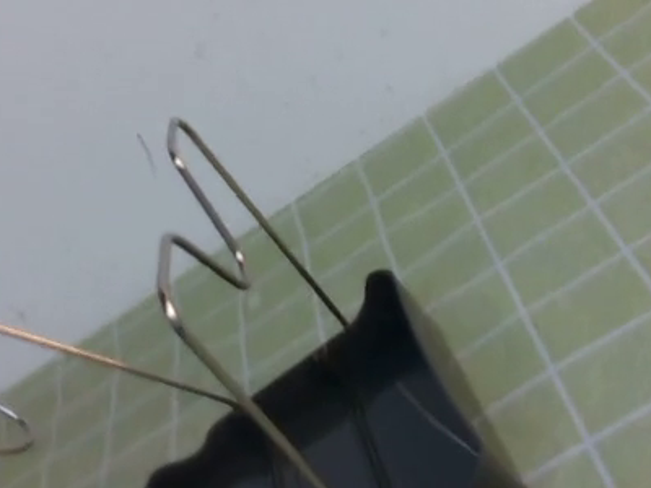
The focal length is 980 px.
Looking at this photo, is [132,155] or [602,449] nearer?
[602,449]

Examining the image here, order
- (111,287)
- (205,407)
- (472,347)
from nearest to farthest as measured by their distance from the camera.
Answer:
1. (472,347)
2. (205,407)
3. (111,287)

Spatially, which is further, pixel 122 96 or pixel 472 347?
pixel 122 96

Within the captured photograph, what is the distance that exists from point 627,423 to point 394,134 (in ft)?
1.004

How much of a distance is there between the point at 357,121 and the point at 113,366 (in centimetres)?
22.1

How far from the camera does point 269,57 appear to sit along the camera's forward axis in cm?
59.7

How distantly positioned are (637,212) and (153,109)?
0.975 feet

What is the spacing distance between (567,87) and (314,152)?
0.167 m

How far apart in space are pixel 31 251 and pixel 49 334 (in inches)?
2.70

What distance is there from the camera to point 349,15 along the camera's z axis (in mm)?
590

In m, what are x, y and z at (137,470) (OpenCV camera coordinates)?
(-0.103, 0.124, 0.539)

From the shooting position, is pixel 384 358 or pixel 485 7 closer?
pixel 384 358

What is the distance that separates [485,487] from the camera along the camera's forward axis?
34.9cm

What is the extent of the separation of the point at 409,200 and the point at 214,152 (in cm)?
13.7

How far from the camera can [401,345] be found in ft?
1.537

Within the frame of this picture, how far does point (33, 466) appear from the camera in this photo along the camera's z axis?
0.608 m

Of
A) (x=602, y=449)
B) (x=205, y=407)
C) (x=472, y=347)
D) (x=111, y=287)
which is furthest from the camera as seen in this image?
(x=111, y=287)

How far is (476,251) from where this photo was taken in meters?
0.500

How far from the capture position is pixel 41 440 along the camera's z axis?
626mm

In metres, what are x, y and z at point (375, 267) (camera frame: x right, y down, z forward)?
(0.027, 0.013, 0.542)

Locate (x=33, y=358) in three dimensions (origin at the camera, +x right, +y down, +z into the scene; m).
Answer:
(-0.205, 0.081, 0.695)

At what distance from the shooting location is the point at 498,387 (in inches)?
16.63

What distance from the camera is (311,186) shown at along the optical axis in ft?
2.142
